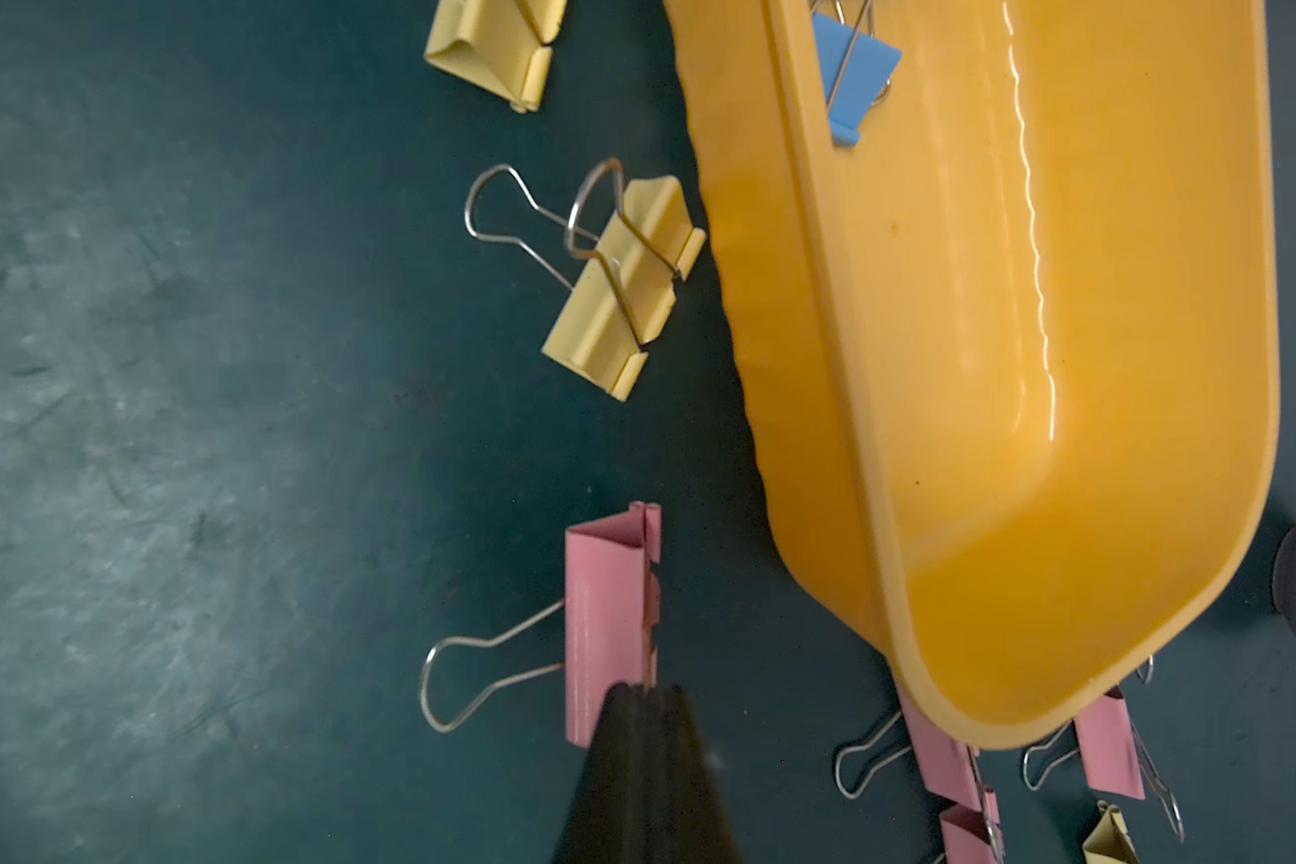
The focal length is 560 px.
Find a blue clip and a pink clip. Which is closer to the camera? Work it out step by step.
Blue clip: at (875, 57), depth ≈ 16.5 cm
Pink clip: at (614, 546), depth ≈ 10.5 cm
Compare the depths: 10.5 < 16.5
Closer: pink clip
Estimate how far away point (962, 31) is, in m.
0.203
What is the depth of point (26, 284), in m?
0.113
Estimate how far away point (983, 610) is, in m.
0.186
